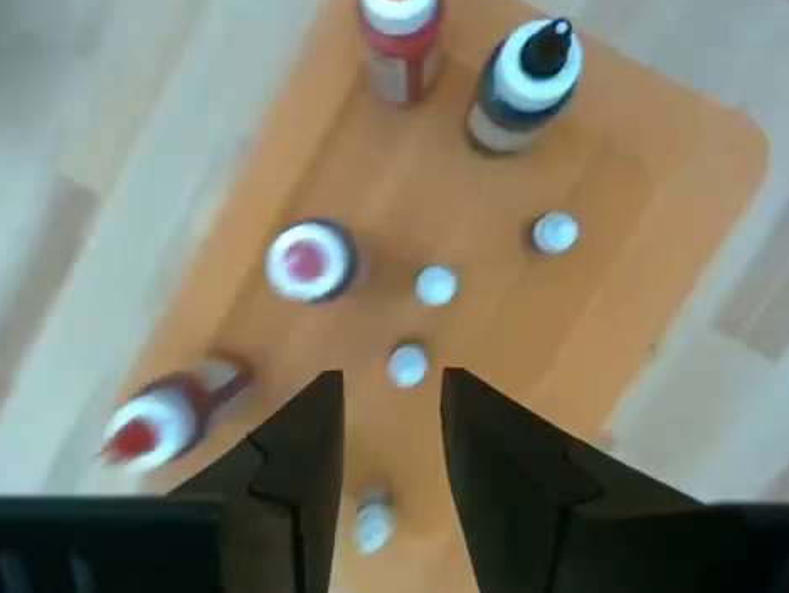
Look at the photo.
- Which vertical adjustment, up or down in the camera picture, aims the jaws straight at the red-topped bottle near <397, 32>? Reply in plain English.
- Up, toward the red-topped bottle near <397, 32>.
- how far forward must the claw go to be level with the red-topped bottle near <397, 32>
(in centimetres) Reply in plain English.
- About 12.2 cm along the axis.
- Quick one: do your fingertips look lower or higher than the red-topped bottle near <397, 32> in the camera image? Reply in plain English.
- The fingertips are lower in the camera image.
